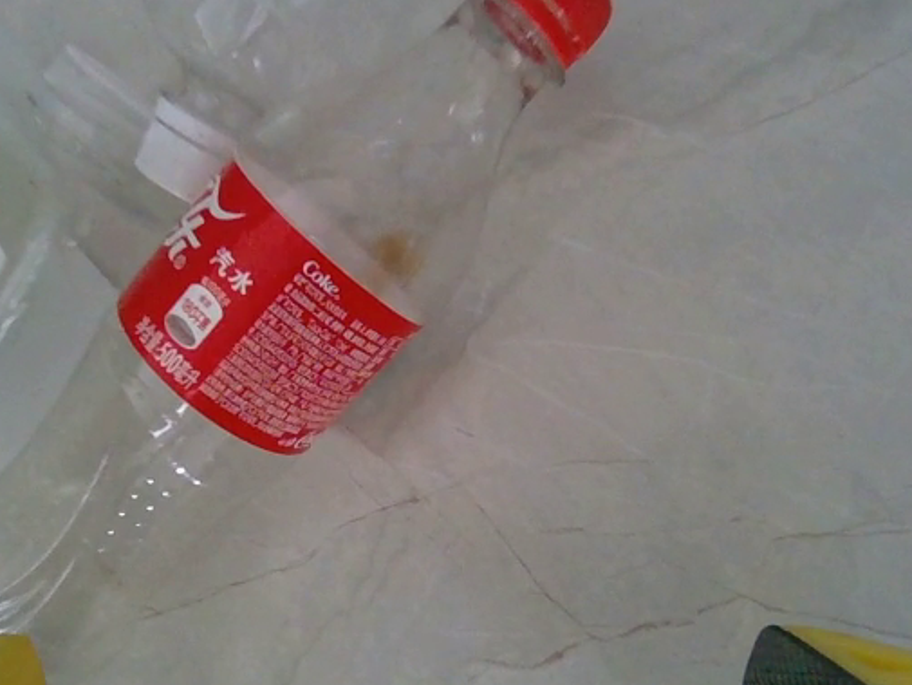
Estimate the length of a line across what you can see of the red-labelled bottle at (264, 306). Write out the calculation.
Physical size ≈ 5.5 cm
Endpoints: (181, 225), (354, 393)
Size in pixels = sqrt((354 - 181)^2 + (393 - 225)^2) = 241 px
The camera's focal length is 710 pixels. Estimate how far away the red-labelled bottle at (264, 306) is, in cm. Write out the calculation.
Depth = focal length * physical size / size in pixels = 710 * 5.5 / 241 = 16.2 cm
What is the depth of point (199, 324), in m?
0.154
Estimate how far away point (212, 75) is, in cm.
18.5
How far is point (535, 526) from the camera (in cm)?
18.2
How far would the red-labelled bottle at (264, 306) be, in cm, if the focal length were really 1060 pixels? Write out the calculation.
Depth = focal length * physical size / size in pixels = 1060 * 5.5 / 241 = 24.2 cm
